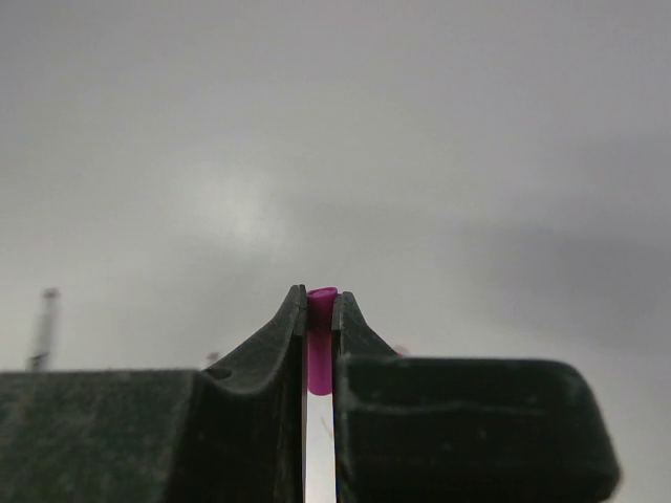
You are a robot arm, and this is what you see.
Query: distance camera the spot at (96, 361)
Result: That's 14.9 inches.
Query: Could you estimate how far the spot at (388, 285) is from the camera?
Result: About 13.9 inches from the camera.
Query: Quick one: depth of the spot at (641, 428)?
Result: Approximately 11.5 inches.
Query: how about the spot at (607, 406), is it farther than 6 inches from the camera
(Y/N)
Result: Y
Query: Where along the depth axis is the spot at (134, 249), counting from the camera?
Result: I'd estimate 15.9 inches.
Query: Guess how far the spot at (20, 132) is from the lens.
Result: Around 18.7 inches.
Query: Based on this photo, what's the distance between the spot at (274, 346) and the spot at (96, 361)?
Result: Estimated: 14.4 inches.
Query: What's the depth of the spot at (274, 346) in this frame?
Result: The spot at (274, 346) sits about 3.7 inches away.
